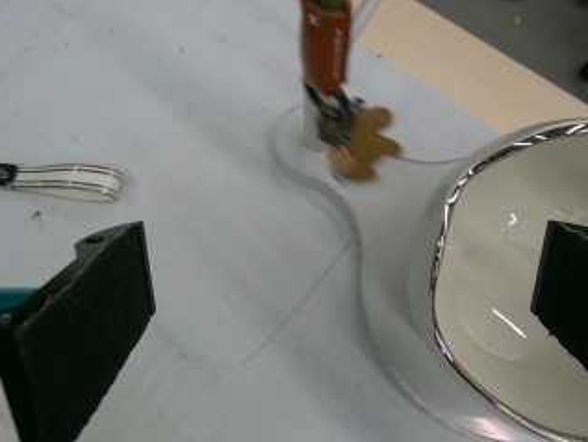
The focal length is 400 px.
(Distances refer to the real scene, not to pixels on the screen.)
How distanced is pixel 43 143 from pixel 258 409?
0.742 feet

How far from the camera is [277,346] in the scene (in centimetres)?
22.9

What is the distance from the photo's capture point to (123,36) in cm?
31.0

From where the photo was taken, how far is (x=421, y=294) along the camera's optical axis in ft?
0.554

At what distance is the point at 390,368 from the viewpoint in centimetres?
21.3

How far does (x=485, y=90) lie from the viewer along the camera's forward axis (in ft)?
1.008

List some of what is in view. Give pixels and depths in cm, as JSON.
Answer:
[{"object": "bowl", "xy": [483, 270], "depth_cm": 22.4}, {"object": "orange keychain", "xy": [325, 45], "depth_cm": 15.4}]

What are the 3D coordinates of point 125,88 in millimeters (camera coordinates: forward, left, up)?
(293, 122, 96)

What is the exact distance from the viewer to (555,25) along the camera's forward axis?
1101 millimetres

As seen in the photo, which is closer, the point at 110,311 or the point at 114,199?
the point at 110,311

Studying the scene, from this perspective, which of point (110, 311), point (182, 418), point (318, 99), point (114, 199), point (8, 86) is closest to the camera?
point (110, 311)

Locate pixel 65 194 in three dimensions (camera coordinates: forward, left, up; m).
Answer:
(0.260, 0.147, 0.017)

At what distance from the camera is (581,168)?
160mm

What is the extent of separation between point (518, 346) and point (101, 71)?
330 millimetres

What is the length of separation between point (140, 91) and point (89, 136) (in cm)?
4.7

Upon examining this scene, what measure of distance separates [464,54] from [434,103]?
2.74 inches

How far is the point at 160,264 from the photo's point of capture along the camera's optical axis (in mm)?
247

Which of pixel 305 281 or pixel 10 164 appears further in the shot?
pixel 10 164
